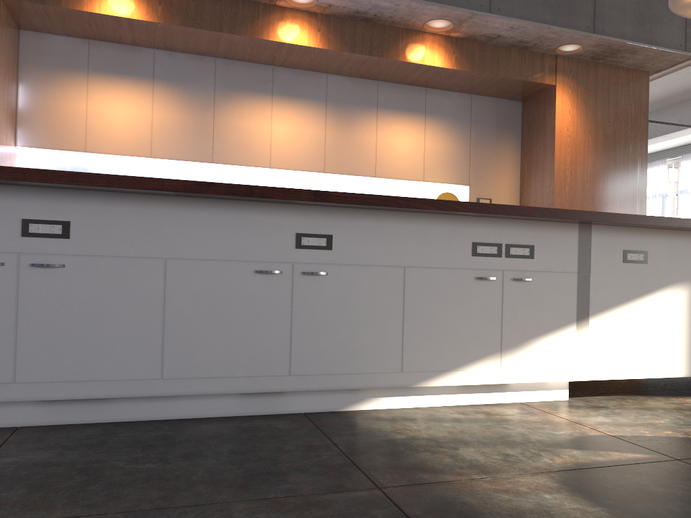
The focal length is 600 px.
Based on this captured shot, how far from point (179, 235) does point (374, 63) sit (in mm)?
3238

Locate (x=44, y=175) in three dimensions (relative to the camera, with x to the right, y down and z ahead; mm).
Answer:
(-1171, -349, 2145)

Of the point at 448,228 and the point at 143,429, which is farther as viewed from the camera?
the point at 448,228

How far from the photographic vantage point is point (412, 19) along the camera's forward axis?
4.84m

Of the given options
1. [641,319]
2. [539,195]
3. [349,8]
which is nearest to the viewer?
[641,319]

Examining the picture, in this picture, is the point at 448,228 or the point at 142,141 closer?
the point at 448,228

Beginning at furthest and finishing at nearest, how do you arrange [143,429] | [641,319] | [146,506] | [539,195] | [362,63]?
[539,195], [362,63], [641,319], [143,429], [146,506]

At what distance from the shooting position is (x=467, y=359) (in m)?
2.83

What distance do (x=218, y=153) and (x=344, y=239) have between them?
282 centimetres

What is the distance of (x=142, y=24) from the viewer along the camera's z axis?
4420 millimetres

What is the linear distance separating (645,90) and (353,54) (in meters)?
2.98

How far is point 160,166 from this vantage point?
5117 millimetres

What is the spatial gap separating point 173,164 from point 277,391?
326 cm

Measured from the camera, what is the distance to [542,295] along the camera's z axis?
9.75 ft

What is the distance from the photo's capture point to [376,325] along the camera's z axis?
2686 millimetres

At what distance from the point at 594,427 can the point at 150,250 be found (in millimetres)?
1966

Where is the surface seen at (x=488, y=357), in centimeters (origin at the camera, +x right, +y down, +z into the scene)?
(56, 41, 287)

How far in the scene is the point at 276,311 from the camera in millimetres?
2537

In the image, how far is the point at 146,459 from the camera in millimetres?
1912

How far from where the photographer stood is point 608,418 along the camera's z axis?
268 centimetres

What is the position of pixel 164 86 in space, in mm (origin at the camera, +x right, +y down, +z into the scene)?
(-1698, -1523, 4906)

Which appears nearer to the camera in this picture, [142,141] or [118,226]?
[118,226]

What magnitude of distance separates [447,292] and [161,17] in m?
3.16
